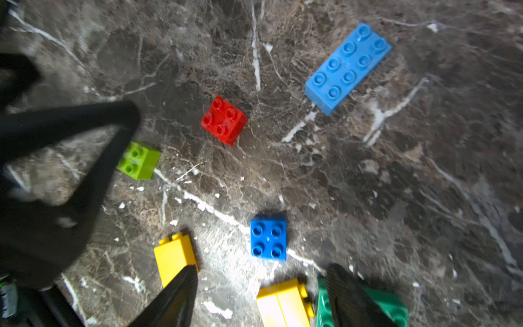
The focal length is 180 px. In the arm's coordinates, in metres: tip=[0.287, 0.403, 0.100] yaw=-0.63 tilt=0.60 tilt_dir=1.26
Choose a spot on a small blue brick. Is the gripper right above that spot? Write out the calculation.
Small blue brick: pixel (268, 237)
Spot straight below the gripper: (274, 239)
Offset right in the image ≈ -0.006 m
Offset up in the image ≈ 0.001 m
Image right, in the arm's axes = (cos(yaw), sin(yaw)) = (cos(-0.63), sin(-0.63)) = (0.808, -0.589)
Image up, in the arm's axes = (-sin(yaw), cos(yaw)) = (0.589, 0.808)
Move = offset right × image right + offset up × image up = -0.006 × (0.808, -0.589) + 0.001 × (0.589, 0.808) = (-0.004, 0.004) m
Goal = tip + move = (0.287, 0.403) + (-0.004, 0.004) = (0.283, 0.407) m
Length of the move = √((-0.004)² + 0.004²) = 0.006 m
Lined up (within 0.02 m)? 0.006 < 0.02, so yes
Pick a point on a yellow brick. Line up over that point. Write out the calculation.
Yellow brick: pixel (282, 303)
Spot straight below the gripper: (274, 239)
Offset right in the image ≈ 0.006 m
Offset up in the image ≈ -0.052 m
Image right, in the arm's axes = (cos(yaw), sin(yaw)) = (cos(-0.63), sin(-0.63)) = (0.808, -0.589)
Image up, in the arm's axes = (-sin(yaw), cos(yaw)) = (0.589, 0.808)
Move = offset right × image right + offset up × image up = 0.006 × (0.808, -0.589) + (-0.052) × (0.589, 0.808) = (-0.026, -0.046) m
Goal = tip + move = (0.287, 0.403) + (-0.026, -0.046) = (0.261, 0.357) m
Length of the move = √((-0.026)² + (-0.046)²) = 0.053 m
Lined up before moving (within 0.02 m)? 0.053 ≥ 0.02, so no
